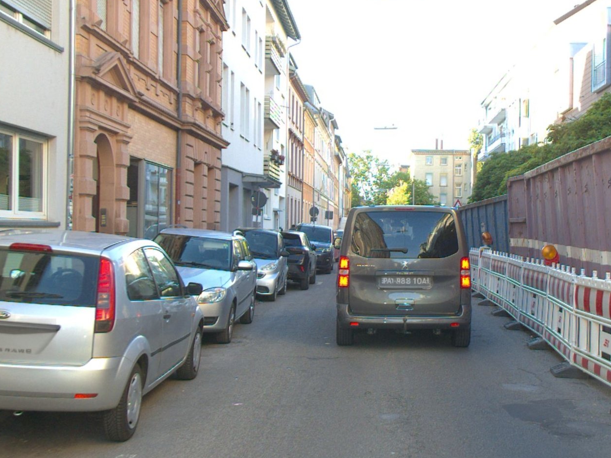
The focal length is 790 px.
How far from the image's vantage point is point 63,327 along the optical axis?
5541 millimetres

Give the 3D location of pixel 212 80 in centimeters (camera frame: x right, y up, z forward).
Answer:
(-295, 454, 2553)

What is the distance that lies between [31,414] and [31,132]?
803 centimetres

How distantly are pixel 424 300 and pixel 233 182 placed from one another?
1869 centimetres

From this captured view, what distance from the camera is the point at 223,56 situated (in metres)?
27.9

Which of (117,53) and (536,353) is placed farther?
(117,53)

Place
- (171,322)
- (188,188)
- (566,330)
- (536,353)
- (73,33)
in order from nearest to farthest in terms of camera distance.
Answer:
1. (171,322)
2. (566,330)
3. (536,353)
4. (73,33)
5. (188,188)

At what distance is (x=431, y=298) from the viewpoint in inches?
396

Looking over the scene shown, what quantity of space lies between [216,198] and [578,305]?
59.8 ft

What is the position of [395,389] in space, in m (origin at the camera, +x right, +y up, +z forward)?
(0.89, -1.51, 7.75)

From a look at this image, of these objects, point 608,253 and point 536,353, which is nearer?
point 608,253

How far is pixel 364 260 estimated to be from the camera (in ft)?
33.2

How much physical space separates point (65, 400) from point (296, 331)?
7338 mm

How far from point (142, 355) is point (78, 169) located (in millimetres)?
9398

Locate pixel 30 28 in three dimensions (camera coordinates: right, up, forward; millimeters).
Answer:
(-4595, 3212, 13577)

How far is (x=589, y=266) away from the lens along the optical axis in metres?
9.90

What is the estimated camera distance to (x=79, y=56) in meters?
14.6

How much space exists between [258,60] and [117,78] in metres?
20.2

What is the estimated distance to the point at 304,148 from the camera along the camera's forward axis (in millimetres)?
59524

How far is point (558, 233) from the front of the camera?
11.9 metres

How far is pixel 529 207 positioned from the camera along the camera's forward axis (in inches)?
578

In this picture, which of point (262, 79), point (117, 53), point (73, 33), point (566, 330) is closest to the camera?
point (566, 330)

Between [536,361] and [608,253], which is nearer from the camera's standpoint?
[608,253]
